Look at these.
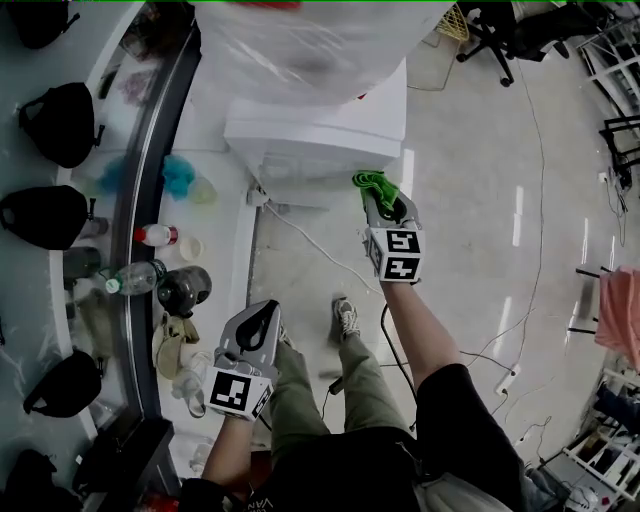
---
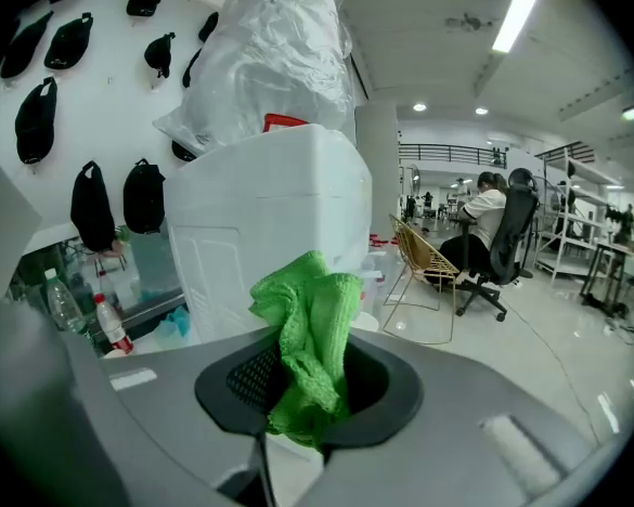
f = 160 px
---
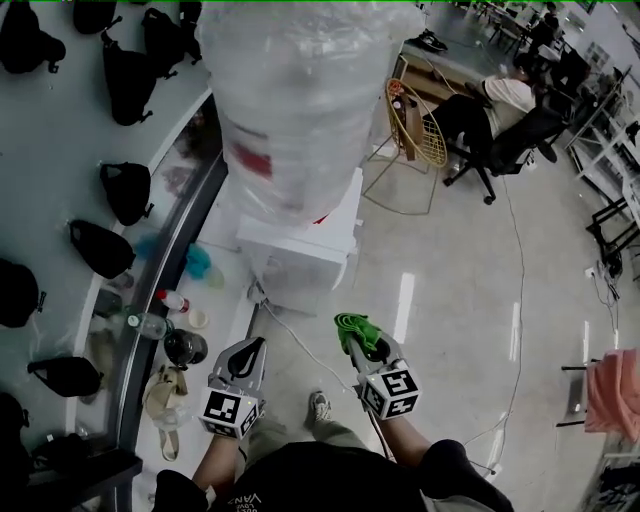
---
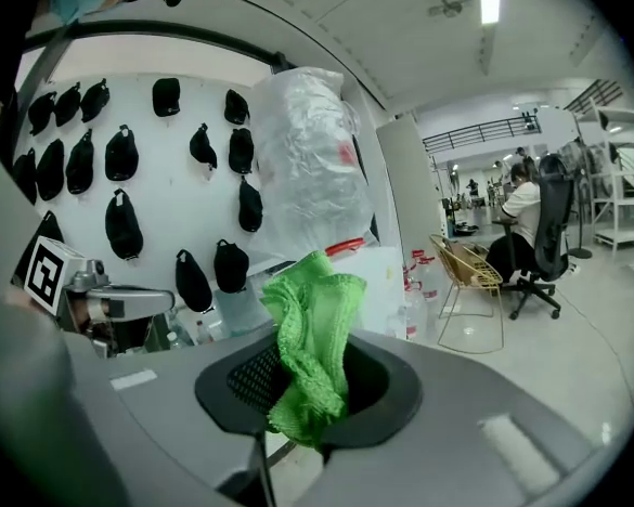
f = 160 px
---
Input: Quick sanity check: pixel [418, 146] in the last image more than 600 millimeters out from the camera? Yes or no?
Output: Yes
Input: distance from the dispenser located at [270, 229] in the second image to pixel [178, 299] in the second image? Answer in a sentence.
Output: That's roughly 728 millimeters.
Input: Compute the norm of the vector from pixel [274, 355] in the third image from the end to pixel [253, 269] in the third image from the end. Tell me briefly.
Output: Looks like 77 millimeters.
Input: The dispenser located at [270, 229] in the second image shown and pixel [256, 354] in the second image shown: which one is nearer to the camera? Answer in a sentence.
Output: That would be pixel [256, 354] in the second image shown.
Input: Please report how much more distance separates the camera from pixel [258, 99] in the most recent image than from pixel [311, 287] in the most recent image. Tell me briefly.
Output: Something like 207 millimeters.
